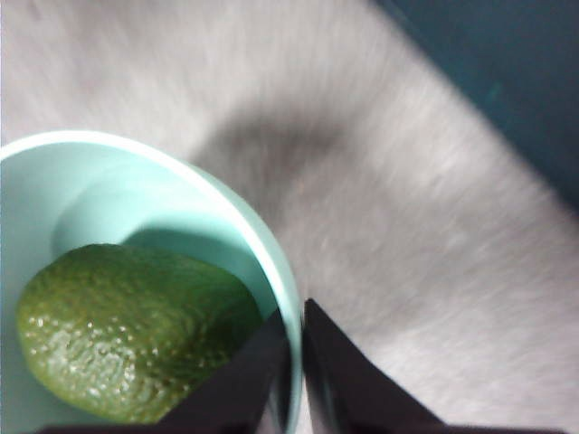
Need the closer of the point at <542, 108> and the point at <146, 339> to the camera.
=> The point at <146, 339>
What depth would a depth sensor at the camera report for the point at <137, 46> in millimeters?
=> 188 mm
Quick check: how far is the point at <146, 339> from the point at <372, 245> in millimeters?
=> 101 mm
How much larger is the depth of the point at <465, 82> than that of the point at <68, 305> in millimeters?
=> 40 mm
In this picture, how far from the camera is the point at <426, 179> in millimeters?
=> 171 mm
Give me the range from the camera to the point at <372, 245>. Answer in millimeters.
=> 179 mm
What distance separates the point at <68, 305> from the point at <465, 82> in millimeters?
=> 158 mm
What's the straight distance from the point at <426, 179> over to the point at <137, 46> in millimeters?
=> 143 mm
